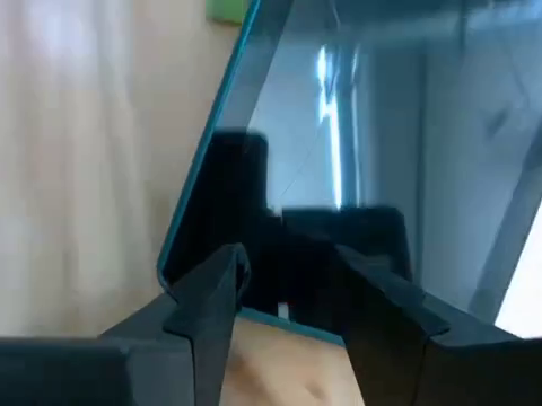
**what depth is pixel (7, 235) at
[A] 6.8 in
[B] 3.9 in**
[B] 3.9 in

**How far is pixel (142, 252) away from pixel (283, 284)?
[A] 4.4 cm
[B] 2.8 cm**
[A] 4.4 cm

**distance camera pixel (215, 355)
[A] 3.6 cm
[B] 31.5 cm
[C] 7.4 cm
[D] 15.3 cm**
[C] 7.4 cm

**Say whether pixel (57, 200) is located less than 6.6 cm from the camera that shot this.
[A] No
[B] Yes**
[A] No

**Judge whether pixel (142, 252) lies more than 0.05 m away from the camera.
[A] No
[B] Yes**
[B] Yes

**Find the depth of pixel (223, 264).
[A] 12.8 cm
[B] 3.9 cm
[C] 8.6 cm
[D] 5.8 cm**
[C] 8.6 cm

